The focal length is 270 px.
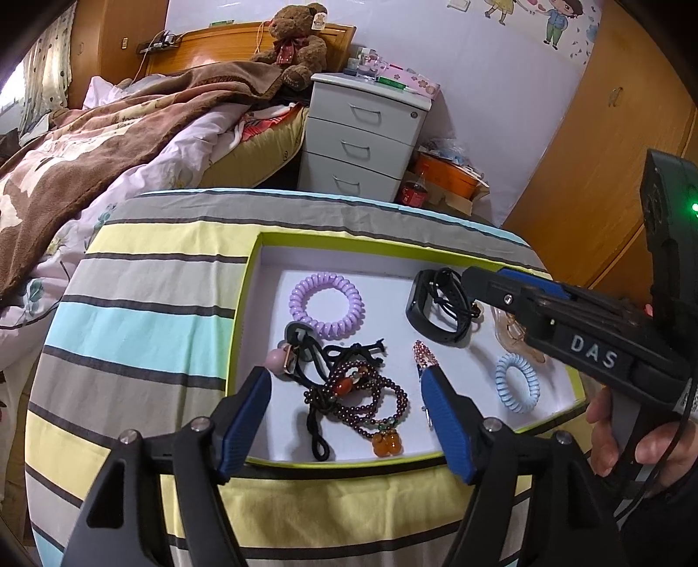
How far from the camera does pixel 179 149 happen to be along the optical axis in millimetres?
400

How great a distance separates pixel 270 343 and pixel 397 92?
0.91m

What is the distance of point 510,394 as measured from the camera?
174mm

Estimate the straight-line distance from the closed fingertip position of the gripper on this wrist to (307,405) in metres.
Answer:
0.04

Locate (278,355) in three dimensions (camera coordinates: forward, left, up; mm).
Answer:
(146, 38, -31)

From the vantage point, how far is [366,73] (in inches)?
29.73

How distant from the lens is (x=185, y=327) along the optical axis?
160 millimetres

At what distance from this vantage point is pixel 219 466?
6.0cm

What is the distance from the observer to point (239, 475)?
0.377 feet

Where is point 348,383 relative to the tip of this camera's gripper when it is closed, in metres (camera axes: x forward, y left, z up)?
(0.013, -0.002, -0.011)

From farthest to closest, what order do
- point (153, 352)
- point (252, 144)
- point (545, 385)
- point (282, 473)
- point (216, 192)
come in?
point (252, 144), point (216, 192), point (545, 385), point (153, 352), point (282, 473)

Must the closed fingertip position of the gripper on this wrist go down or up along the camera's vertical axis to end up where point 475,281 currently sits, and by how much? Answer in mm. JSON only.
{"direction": "up", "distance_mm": 45}

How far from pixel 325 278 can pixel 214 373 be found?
10.5 centimetres

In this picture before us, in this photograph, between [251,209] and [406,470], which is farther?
[251,209]

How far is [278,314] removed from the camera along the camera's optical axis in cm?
18.1

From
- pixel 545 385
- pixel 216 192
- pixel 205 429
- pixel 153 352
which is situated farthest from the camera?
pixel 216 192

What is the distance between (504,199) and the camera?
1183 millimetres

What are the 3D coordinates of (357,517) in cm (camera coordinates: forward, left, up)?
(11.4, -0.7, -12.2)

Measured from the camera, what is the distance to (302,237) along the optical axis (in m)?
0.19

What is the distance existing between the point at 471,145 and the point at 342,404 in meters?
1.36

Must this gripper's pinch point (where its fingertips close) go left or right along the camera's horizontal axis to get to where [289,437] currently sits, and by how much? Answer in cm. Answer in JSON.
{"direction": "left", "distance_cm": 3.1}

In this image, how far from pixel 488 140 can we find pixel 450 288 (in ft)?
4.09

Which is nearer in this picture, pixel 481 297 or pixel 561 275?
pixel 481 297

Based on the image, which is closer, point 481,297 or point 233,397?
point 233,397

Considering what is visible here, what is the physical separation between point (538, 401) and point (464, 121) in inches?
50.74

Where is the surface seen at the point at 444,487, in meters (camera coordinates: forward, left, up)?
(0.131, -0.063, -0.119)

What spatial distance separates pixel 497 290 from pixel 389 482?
125 mm
